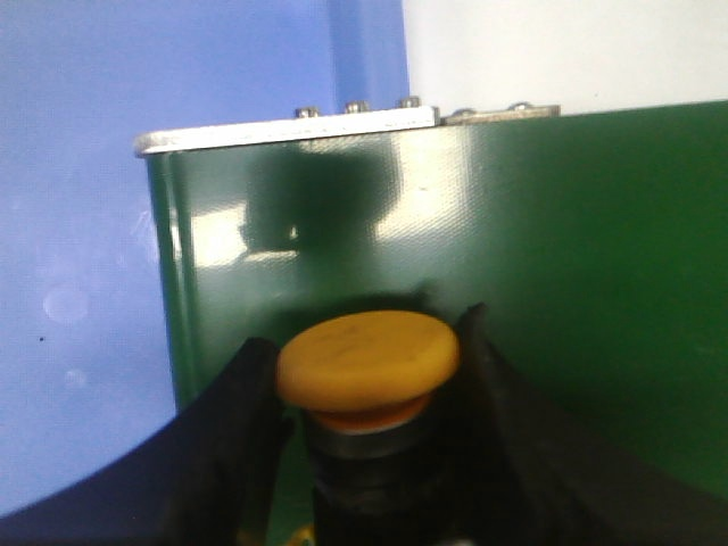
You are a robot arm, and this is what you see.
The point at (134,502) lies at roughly 2.5 inches from the camera.
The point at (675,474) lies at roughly 6.2 inches from the camera.
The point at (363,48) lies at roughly 7.9 inches from the camera.
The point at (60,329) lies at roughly 8.3 inches from the camera.
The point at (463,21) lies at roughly 8.3 inches from the camera.
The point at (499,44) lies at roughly 8.4 inches from the camera.
